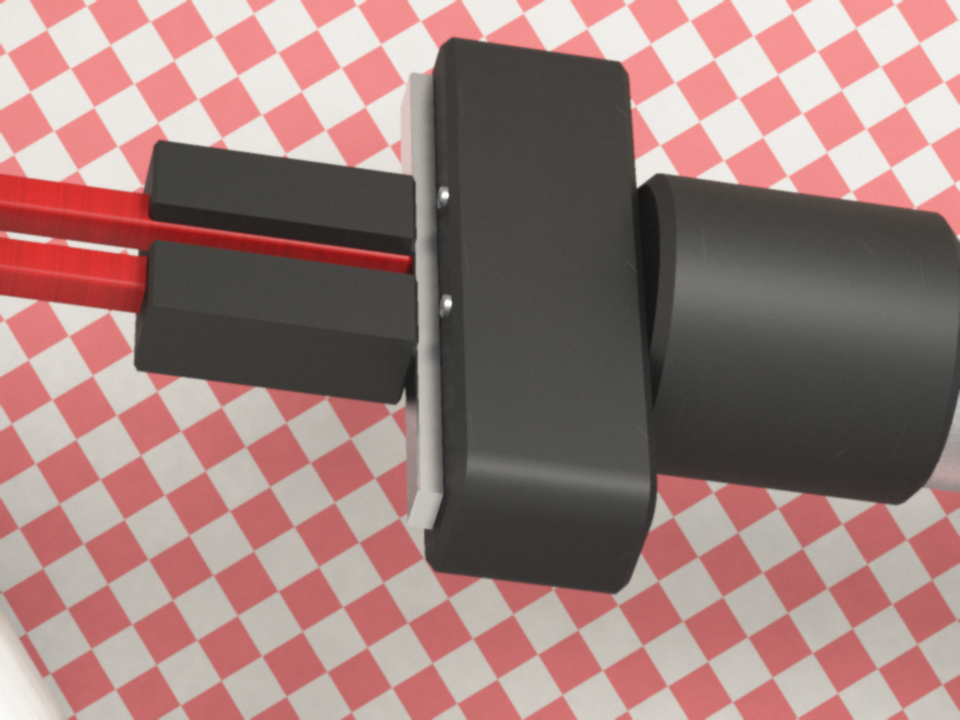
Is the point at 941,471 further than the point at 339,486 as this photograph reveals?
No

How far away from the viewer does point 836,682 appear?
1113 mm

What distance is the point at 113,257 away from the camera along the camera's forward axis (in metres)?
0.97

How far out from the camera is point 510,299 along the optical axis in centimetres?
97.2

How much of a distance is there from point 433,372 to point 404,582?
0.506 ft

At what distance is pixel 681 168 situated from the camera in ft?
3.71

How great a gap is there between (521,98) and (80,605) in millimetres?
189

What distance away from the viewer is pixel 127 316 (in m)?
1.12

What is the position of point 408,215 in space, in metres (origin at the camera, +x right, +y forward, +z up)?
(-0.016, 0.994, 0.033)

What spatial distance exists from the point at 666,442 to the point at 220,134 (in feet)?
0.65

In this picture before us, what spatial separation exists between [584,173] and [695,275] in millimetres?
47

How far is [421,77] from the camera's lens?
40.69 inches

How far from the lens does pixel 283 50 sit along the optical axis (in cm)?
113.3

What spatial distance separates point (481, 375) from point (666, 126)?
19.5 cm

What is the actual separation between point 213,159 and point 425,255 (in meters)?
0.05

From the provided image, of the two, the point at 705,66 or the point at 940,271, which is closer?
the point at 940,271

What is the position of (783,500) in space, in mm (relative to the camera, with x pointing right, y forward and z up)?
(77, 1119, -36)

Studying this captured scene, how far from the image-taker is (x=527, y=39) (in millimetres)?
1135

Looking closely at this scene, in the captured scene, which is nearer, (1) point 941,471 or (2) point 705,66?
(1) point 941,471

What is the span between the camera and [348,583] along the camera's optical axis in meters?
1.11

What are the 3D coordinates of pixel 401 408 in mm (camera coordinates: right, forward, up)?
(-20, 1120, -12)
